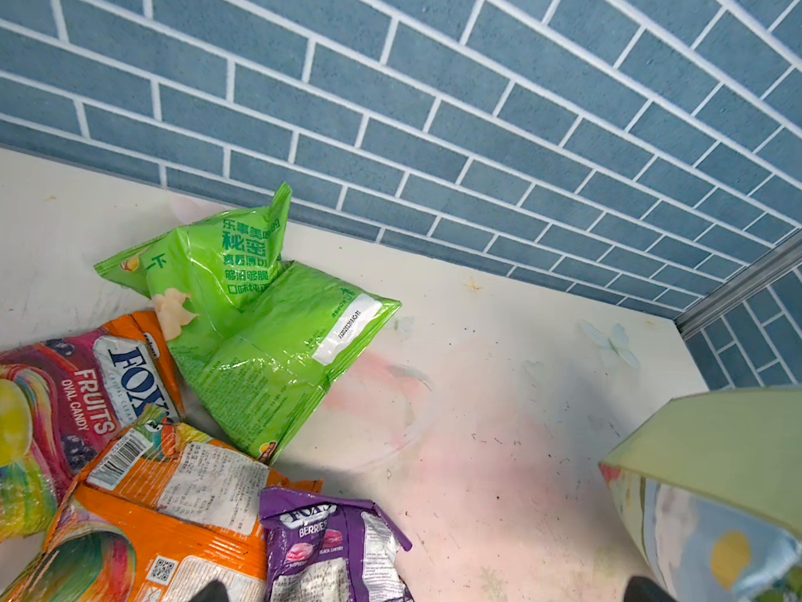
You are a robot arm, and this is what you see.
If the arms must not cross, with one working from the image's left and the other from its right, which object goes to the left arm, the purple packet at (327, 581) or the orange-and-white packet at (160, 519)? Answer in JSON.

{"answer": "the orange-and-white packet"}

If I crop a thin strip at a time from the right side, which of the fruit packet at (6, 434) or the green packet at (253, 322) stays in the picture longer? Answer in JSON.

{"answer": "the fruit packet"}

If this photo were flipped horizontally, which side of the green packet at (253, 322) would the fruit packet at (6, 434) appear on, right or left? Answer in JSON.

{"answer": "right"}

Which image half, right or left, should the arm drop a lid in so it is on the other side from the orange-and-white packet at (160, 519)? Answer in JSON.

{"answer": "right"}

